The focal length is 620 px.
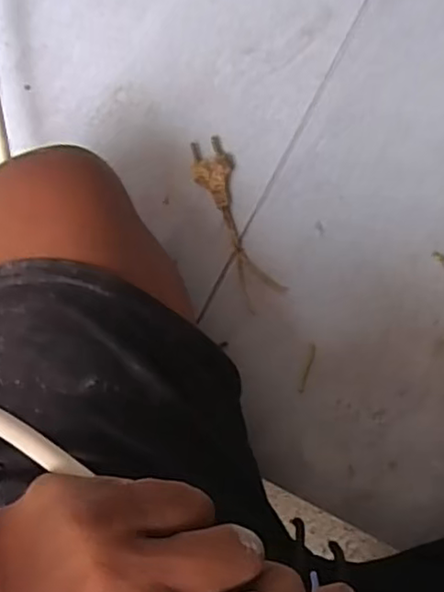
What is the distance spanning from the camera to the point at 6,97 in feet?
1.874

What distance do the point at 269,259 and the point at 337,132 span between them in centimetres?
12.3

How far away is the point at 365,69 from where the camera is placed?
1.876 feet

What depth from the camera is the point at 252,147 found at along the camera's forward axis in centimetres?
56.3

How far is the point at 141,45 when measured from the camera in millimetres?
584

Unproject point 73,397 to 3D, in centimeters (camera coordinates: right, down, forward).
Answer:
(-8.5, 6.2, 36.5)

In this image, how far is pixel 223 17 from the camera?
1.924 feet

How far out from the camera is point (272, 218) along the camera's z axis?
0.553 metres

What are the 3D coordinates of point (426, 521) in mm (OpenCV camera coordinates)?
(181, 200, 504)

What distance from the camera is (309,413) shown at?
525mm

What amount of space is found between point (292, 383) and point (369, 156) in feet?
0.676

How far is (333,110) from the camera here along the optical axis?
0.568 m

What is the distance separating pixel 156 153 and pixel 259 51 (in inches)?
4.98

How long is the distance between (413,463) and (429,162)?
262 mm

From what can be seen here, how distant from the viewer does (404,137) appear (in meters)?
0.561

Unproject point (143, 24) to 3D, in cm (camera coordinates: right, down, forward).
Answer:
(-6.1, -21.8, 58.7)

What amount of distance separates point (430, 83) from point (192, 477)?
40.5 centimetres

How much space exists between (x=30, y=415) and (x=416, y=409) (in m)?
0.325
